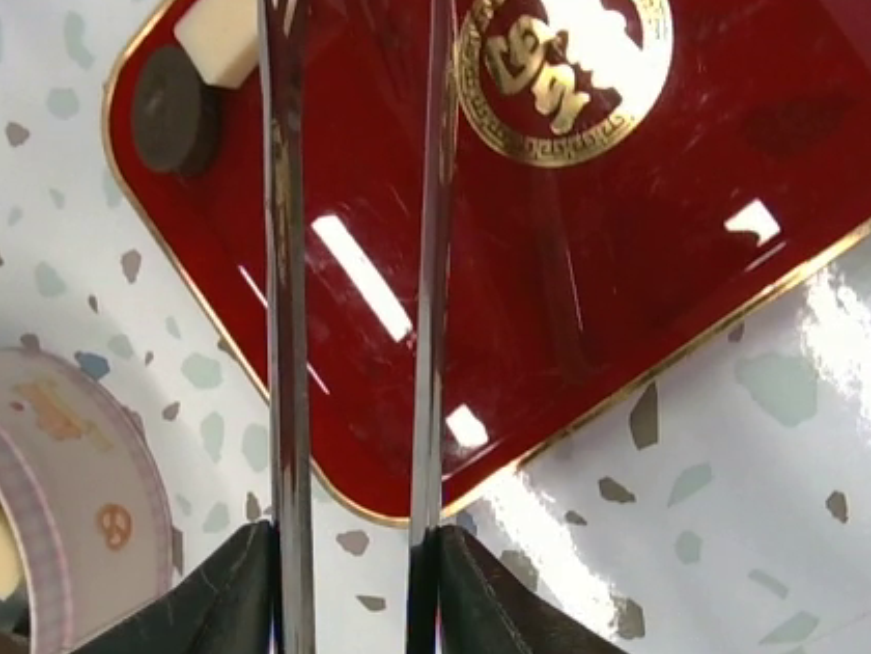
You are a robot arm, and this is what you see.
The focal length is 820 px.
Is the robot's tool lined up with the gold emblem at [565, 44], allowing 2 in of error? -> No
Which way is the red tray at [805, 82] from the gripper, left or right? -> Right
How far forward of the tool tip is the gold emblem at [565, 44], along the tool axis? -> 13.2 cm
